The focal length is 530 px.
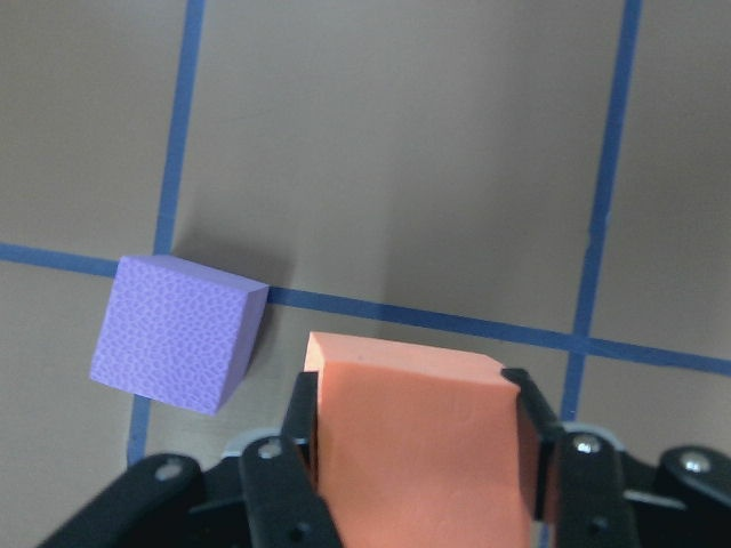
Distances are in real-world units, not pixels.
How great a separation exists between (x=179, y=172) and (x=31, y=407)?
0.524 feet

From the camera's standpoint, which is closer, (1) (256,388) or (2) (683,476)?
(2) (683,476)

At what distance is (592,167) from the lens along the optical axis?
29.7cm

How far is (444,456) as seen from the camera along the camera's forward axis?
13.2cm

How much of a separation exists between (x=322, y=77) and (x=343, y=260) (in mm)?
102

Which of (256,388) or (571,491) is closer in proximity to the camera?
(571,491)

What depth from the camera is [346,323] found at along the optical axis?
0.303 m

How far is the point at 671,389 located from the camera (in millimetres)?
304

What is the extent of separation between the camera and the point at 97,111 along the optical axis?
0.973 feet

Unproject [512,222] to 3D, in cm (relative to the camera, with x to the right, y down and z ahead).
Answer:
(7.7, -2.8, 29.9)

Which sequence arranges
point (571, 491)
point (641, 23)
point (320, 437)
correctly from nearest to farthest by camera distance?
point (571, 491), point (320, 437), point (641, 23)

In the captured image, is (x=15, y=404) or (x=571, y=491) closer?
(x=571, y=491)

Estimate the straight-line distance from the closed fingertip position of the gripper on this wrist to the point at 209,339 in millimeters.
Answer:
118

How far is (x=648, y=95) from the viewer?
0.968 ft

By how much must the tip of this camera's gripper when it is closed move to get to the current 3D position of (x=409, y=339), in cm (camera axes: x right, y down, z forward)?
(0.8, 0.0, 14.4)

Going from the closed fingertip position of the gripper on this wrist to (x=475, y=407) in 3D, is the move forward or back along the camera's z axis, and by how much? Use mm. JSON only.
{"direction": "back", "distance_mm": 24}

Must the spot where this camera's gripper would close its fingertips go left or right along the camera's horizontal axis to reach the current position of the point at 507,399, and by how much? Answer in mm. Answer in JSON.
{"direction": "right", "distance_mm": 23}

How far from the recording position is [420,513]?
13.0cm

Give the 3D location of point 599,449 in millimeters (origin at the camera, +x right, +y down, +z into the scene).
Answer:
(45, 36, 107)

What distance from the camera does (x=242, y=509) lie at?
0.084 meters

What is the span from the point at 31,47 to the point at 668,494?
35.5 cm

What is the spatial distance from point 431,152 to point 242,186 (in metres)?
0.107

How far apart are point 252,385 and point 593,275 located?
202 mm

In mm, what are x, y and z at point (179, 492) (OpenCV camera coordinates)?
(-37, 41, 100)

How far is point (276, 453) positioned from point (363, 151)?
0.216 meters

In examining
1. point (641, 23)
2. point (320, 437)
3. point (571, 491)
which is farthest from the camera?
point (641, 23)

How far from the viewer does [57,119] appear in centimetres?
29.7
